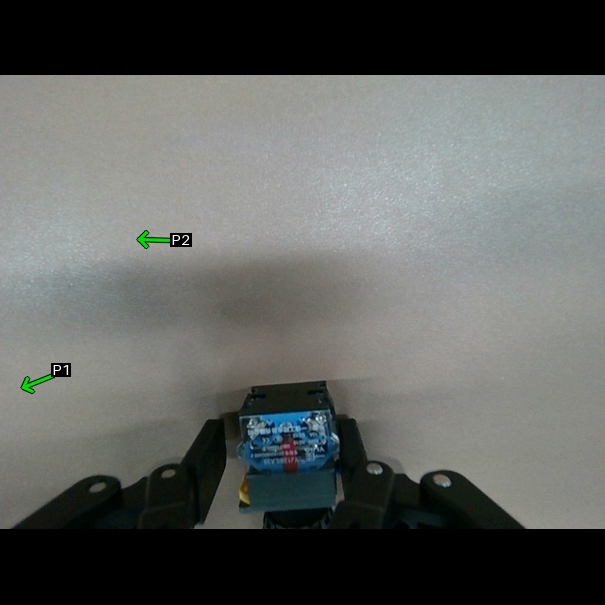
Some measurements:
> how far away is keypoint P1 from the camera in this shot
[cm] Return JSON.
{"estimate_cm": 15.4}
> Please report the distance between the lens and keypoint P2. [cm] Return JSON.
{"estimate_cm": 14.2}
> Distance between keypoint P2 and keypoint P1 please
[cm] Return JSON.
{"estimate_cm": 8.3}
